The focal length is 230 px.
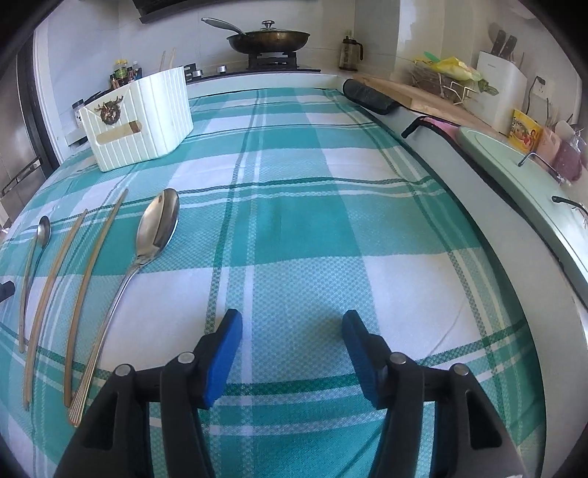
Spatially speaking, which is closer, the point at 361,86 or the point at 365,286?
the point at 365,286

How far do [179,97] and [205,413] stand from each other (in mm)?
376

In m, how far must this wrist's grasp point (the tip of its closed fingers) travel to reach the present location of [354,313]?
0.038

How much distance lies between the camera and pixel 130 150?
240 millimetres

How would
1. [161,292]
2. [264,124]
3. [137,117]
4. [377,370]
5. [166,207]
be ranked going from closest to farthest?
1. [377,370]
2. [161,292]
3. [166,207]
4. [137,117]
5. [264,124]

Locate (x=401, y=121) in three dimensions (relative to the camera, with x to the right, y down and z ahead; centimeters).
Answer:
(15.6, -18.6, 24.7)

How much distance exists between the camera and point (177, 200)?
16.0cm

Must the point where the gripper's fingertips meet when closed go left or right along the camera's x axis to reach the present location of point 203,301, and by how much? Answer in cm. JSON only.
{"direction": "left", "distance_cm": 5.4}

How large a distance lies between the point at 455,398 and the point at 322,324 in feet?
0.268

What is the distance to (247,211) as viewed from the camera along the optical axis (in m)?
0.179

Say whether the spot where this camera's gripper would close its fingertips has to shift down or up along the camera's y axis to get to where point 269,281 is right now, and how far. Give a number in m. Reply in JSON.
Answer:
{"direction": "up", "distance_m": 0.020}

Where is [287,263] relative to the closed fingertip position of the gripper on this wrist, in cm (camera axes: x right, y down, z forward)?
(-0.3, -3.1, 1.6)

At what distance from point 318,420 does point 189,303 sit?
9.9cm

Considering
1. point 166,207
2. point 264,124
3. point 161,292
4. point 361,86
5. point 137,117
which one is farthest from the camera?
point 361,86

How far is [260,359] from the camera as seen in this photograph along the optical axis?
10.7cm

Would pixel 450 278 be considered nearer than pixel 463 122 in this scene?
Yes

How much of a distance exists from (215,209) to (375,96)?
331 mm

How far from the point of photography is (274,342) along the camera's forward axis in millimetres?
113

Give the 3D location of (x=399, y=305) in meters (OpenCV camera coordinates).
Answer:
(0.067, 0.031, 0.125)

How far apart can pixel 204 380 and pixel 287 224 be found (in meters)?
0.126

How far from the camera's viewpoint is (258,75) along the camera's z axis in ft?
1.575

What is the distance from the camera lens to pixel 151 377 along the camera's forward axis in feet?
0.209

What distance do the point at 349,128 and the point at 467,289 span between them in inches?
11.24

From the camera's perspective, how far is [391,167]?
22.4 centimetres

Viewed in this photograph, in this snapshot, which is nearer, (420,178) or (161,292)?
(161,292)

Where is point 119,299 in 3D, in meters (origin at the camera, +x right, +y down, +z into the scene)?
(-0.121, 0.032, 0.124)

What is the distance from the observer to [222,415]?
3.43 inches
